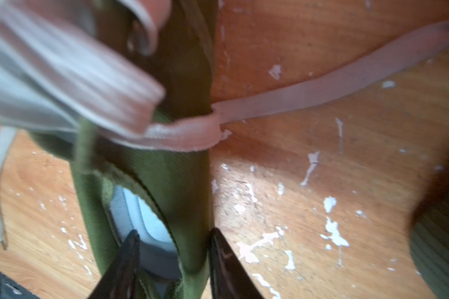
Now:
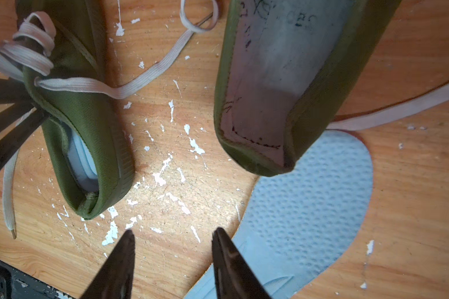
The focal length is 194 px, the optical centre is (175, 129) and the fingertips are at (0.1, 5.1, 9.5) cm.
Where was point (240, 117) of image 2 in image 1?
out of view
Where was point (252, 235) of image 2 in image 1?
out of view
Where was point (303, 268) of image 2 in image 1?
out of view
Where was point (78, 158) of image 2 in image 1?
[126, 211]
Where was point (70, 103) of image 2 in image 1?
[159, 165]
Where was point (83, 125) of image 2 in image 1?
[173, 200]
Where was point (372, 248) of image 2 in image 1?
out of view
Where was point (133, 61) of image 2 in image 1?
[259, 60]
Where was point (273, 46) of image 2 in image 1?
out of view
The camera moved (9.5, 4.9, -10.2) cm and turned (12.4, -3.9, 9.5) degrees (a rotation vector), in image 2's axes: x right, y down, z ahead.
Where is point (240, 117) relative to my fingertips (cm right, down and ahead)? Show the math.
In image 1: out of view, so can't triangulate
Estimated depth ~ 16.8 cm
Right of the camera = (x - centre x) * depth / focal length = (240 - 175) * 16.8 / 194 = 5.6 cm
Down from the camera = (y - centre y) * depth / focal length = (117 - 129) * 16.8 / 194 = -1.0 cm
Offset = (right, down, depth) - fingertips = (5.6, -1.0, 16.8) - (0.1, 5.1, 9.5) = (5.5, -6.1, 7.3) cm
Would closing now pinch that exact spot? no
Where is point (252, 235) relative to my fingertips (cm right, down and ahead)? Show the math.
In image 1: out of view, so can't triangulate
Estimated depth ~ 18.4 cm
Right of the camera ~ 7.3 cm
Down from the camera ~ 9.4 cm
Offset = (right, down, depth) - fingertips = (7.3, 9.4, 18.4) - (0.1, 5.1, 9.5) = (7.2, 4.3, 8.9) cm
Would closing now pinch that exact spot? no
